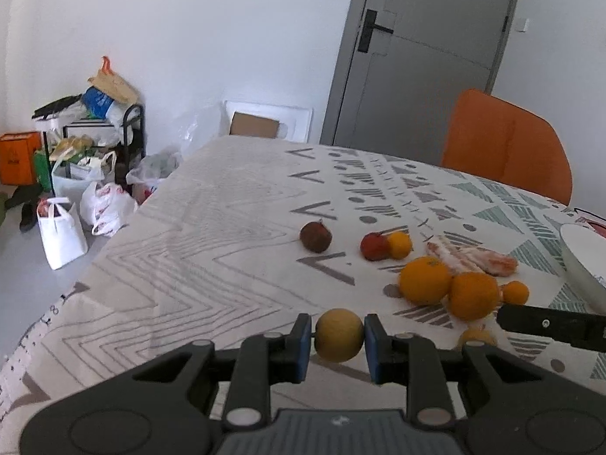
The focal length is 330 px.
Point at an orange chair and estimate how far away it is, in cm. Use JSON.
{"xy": [504, 145], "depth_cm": 79.4}
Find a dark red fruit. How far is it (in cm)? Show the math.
Location: (315, 237)
Endpoints: (304, 225), (327, 248)
Size in the image = √((327 - 304)² + (248 - 225)²) = 33 px
True size ≈ 2.6 cm
Depth = focal length × true size / size in the image = 330 × 2.6 / 33 = 26.0 cm
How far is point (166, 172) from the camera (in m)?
1.382
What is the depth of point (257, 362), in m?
0.083
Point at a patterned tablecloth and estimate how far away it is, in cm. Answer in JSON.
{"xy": [203, 259], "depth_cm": 22.5}
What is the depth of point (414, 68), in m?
1.472
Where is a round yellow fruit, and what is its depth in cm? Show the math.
Location: (339, 340)
Endpoints: (339, 308), (339, 362)
Size in the image = 362 - 308 = 54 px
True size ≈ 2.3 cm
Depth = focal length × true size / size in the image = 330 × 2.3 / 54 = 14.1 cm
